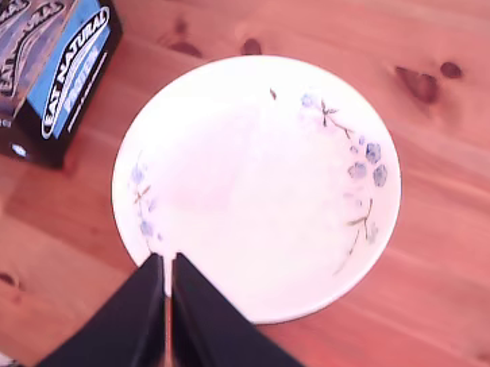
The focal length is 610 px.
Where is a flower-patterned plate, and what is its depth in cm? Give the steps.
Location: (258, 167)
Edges: (135, 119), (385, 244)
Size in the image = sqrt((385 - 135)^2 + (244 - 119)^2) = 280 px
Real size ≈ 19.1 cm
Depth = focal length * real size / size in the image = 610 * 19.1 / 280 = 41.6 cm
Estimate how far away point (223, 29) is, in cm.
52.3
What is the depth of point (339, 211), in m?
0.421
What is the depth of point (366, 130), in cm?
42.4
